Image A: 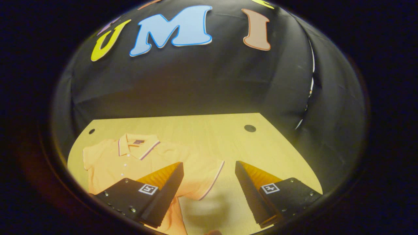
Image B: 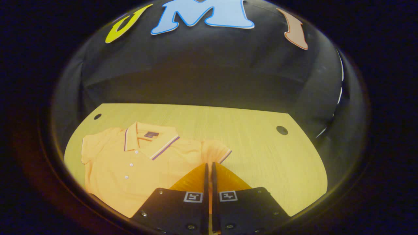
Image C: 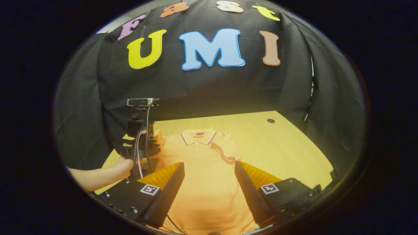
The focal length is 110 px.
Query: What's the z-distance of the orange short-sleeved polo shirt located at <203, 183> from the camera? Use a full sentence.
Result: From where the picture was taken, the orange short-sleeved polo shirt located at <203, 183> is about 28.0 centimetres away.
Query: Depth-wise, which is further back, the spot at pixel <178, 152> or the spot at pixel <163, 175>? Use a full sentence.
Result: Between the spot at pixel <178, 152> and the spot at pixel <163, 175>, the object deeper in the scene is the spot at pixel <178, 152>.
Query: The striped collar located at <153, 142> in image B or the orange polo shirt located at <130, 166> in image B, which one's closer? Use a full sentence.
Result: Comparing the orange polo shirt located at <130, 166> in image B and the striped collar located at <153, 142> in image B, the smaller distance from the camera belongs to the orange polo shirt.
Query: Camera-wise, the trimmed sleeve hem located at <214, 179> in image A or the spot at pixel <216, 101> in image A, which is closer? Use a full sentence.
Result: Comparing the trimmed sleeve hem located at <214, 179> in image A with the spot at pixel <216, 101> in image A, the nearer to the camera is the trimmed sleeve hem located at <214, 179> in image A.
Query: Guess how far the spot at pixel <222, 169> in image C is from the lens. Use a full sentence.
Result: The distance between the lens and the spot at pixel <222, 169> in image C is 32.8 centimetres.
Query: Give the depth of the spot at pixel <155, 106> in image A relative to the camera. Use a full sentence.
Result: The depth of the spot at pixel <155, 106> in image A is 42.9 centimetres.
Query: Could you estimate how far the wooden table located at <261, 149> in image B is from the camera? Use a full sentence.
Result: The wooden table located at <261, 149> in image B appears at a camera distance of 24.8 centimetres.
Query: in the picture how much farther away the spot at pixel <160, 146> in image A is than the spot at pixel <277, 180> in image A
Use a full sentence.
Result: How much farther the spot at pixel <160, 146> in image A is than the spot at pixel <277, 180> in image A from the camera: 23.4 centimetres.
